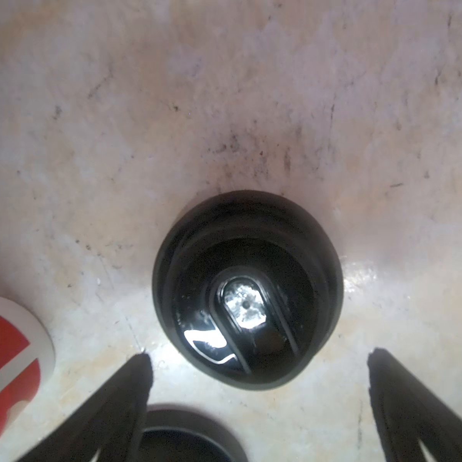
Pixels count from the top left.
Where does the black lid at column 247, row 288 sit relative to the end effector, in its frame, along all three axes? left 0.5 cm, up 1.8 cm, forward 2.4 cm
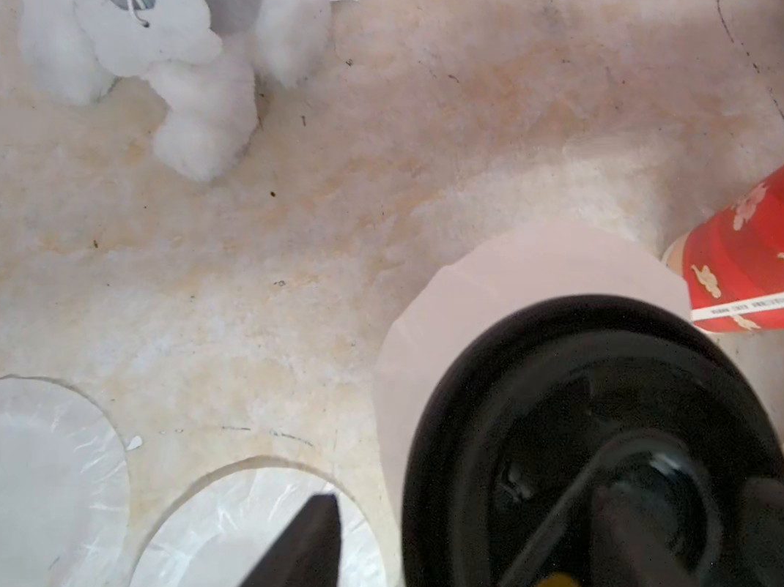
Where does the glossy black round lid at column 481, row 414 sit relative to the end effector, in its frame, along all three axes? right 0.4 cm, up 1.5 cm, forward 1.0 cm
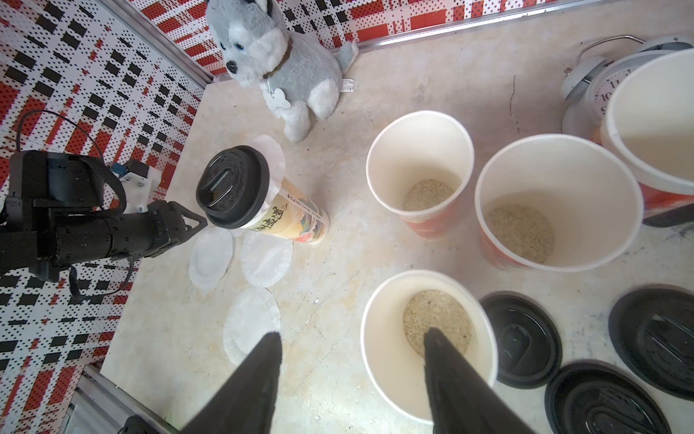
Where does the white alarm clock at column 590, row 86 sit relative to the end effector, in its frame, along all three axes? right 27.5 cm, up 8.5 cm, forward 25.0 cm
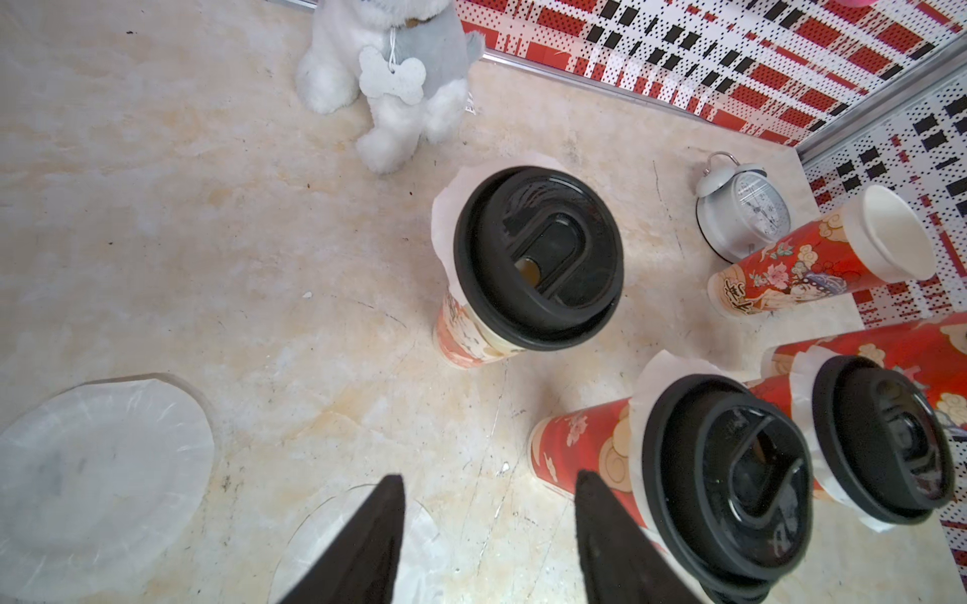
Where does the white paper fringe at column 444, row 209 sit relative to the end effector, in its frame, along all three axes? left 2.2 cm, up 4.9 cm, forward 10.5 cm
